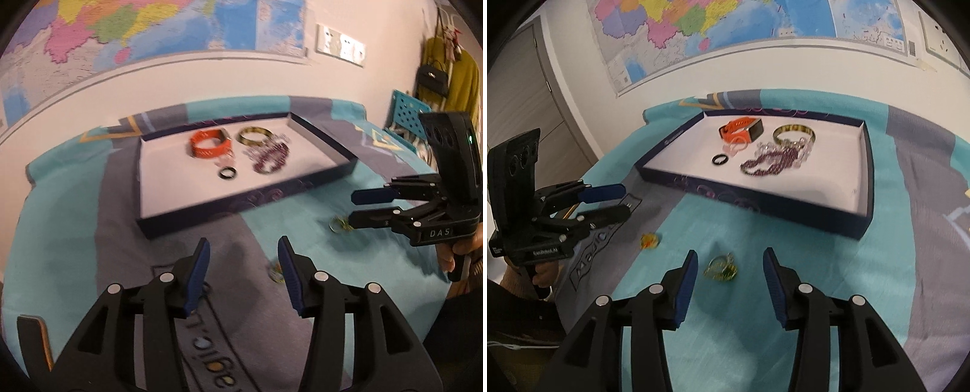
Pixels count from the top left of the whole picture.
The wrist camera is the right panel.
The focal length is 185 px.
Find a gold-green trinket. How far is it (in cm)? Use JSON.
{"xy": [721, 268], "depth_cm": 14.4}
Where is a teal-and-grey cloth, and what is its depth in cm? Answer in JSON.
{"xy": [789, 346], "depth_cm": 9.1}
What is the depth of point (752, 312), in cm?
11.4
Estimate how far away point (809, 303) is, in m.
0.064
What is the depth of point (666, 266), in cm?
15.8
